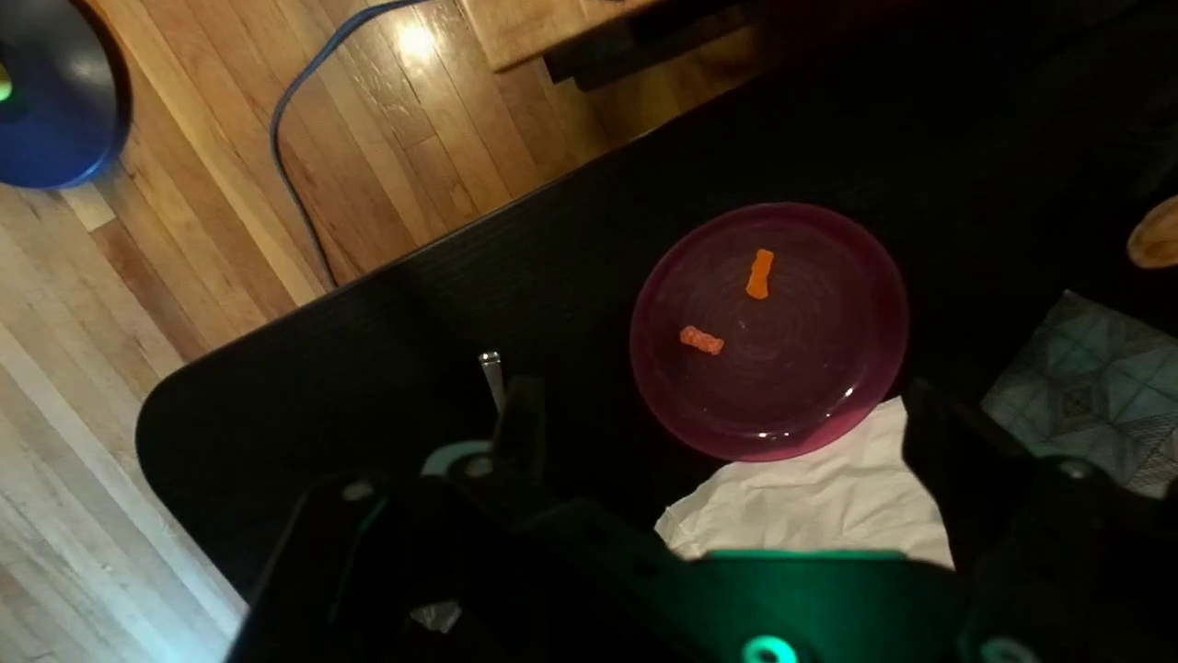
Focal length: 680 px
the maroon plastic plate @ (758, 403) physical width: 0.184 m.
the maroon plastic plate @ (758, 403) depth value: 0.487 m.
depth at the white napkin @ (840, 498): 0.513 m.
